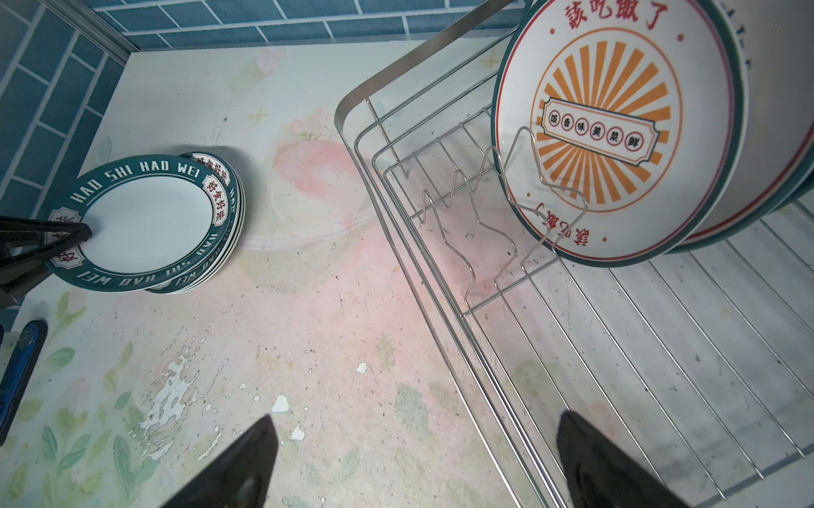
Question: Which is closest to the gripper fingers — the dish rack at 671,346 or the round white ceramic plate at 623,85?
Answer: round white ceramic plate

